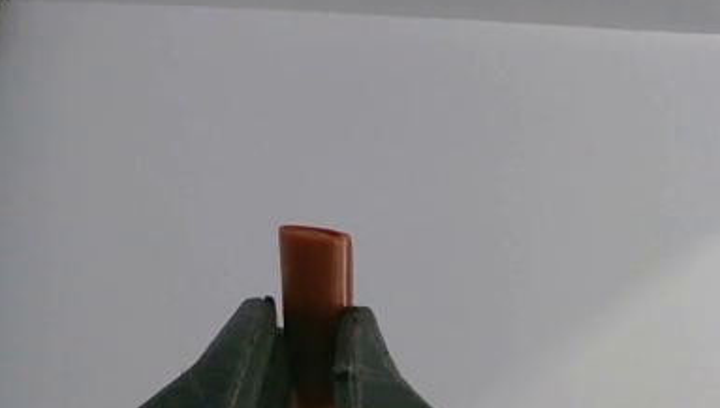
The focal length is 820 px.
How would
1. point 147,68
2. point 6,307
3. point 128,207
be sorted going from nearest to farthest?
point 6,307, point 128,207, point 147,68

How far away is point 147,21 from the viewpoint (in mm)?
958

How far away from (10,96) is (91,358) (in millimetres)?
313

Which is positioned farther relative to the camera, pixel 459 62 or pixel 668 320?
pixel 459 62

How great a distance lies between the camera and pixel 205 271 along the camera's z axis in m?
0.863

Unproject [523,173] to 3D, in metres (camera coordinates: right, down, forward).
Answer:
(0.188, -0.034, 0.947)

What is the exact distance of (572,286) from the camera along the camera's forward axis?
0.907 metres

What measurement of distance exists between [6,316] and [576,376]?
0.600m

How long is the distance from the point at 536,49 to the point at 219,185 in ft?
1.383

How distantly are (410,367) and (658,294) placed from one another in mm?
297

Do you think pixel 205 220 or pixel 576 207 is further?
pixel 576 207

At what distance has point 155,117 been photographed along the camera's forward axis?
91.7 cm

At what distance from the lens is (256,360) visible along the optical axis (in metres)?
0.108

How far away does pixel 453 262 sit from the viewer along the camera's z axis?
0.900m

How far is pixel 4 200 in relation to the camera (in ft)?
2.829

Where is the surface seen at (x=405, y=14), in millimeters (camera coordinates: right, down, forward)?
(53, -227, 982)

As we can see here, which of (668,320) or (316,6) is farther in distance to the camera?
(316,6)

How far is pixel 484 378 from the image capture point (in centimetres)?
86.0

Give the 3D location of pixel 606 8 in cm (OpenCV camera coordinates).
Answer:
(28.9, -23.0, 97.0)

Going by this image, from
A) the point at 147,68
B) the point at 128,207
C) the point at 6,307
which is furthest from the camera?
the point at 147,68

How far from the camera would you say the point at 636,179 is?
96.1 centimetres

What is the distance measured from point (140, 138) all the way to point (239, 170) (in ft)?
0.385

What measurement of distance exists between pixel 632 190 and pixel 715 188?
0.103m
